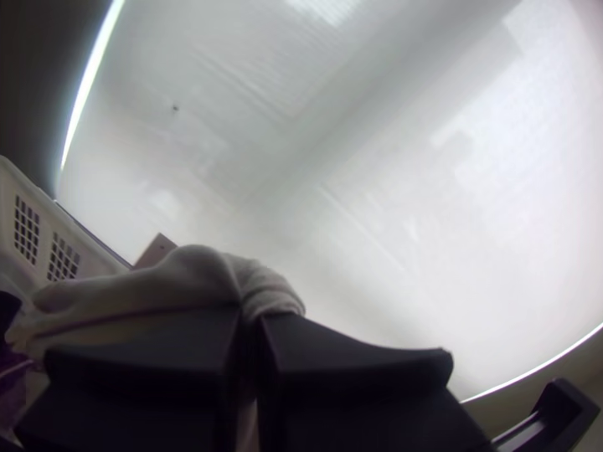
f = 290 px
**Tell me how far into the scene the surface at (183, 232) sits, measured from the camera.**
68.0 centimeters.

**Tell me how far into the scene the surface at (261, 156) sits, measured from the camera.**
54.7 centimeters.

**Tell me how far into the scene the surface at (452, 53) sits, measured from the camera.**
38.5 centimeters.

